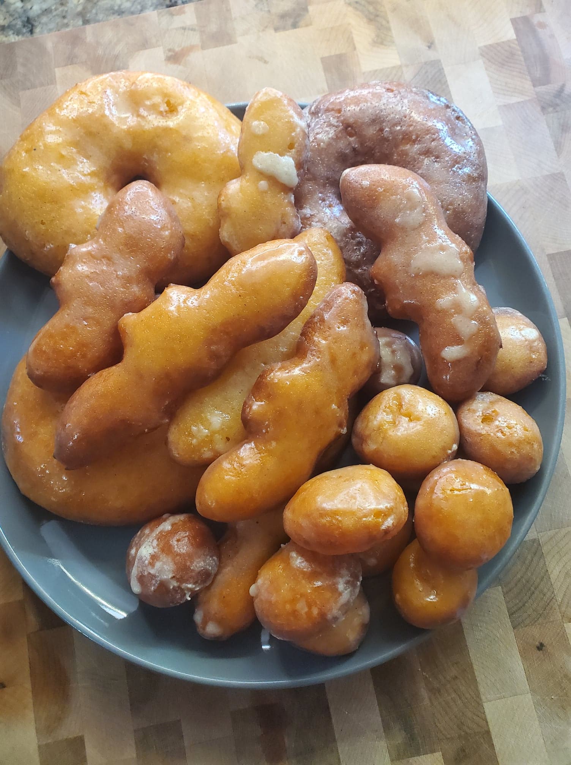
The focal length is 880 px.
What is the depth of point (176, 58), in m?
0.50
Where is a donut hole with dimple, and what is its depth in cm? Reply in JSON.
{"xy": [171, 560], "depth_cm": 38.1}
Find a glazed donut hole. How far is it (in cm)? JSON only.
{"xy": [346, 511], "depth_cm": 34.3}
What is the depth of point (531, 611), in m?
0.44
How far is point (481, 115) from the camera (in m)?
0.49
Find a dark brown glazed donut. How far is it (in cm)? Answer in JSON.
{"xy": [399, 145], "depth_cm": 41.8}
